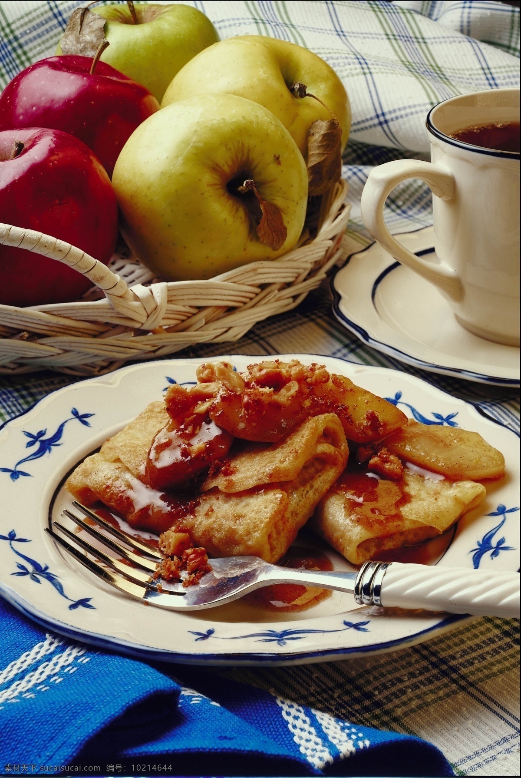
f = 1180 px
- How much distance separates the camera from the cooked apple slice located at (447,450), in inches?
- 18.4in.
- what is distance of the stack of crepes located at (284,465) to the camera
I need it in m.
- 0.448m.
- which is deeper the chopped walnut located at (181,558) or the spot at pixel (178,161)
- The spot at pixel (178,161).
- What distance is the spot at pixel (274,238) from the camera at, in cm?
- 64.6cm.
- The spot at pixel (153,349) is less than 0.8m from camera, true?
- Yes.
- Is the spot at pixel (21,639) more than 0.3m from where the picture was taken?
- Yes.
